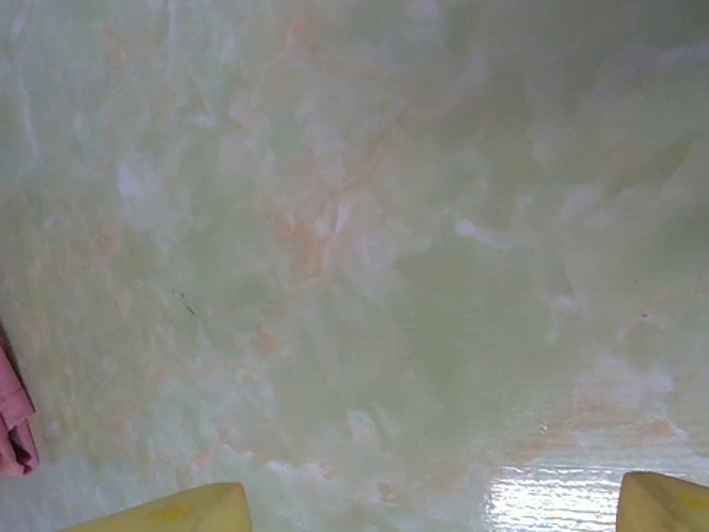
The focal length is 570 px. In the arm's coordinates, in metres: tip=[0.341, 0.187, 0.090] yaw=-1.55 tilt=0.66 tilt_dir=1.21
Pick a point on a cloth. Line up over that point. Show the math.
Cloth: at (3, 401)
Spot straight below the gripper: (594, 369)
Error right in the image ≈ -0.405 m
Error up in the image ≈ -0.095 m
Image right, in the arm's axes = (cos(yaw), sin(yaw)) = (cos(-1.55), sin(-1.55)) = (0.021, -1.000)
Image up, in the arm's axes = (-sin(yaw), cos(yaw)) = (1.000, 0.021)
Move = error right * image right + error up * image up = -0.405 * (0.021, -1.000) + (-0.095) * (1.000, 0.021) = (-0.104, 0.403) m
Target = tip + move = (0.341, 0.187) + (-0.104, 0.403) = (0.237, 0.590) m
Length of the move = sqrt((-0.104)^2 + 0.403^2) = 0.416 m
Lined up before the move (within 0.02 m)? 0.416 >= 0.02, so no
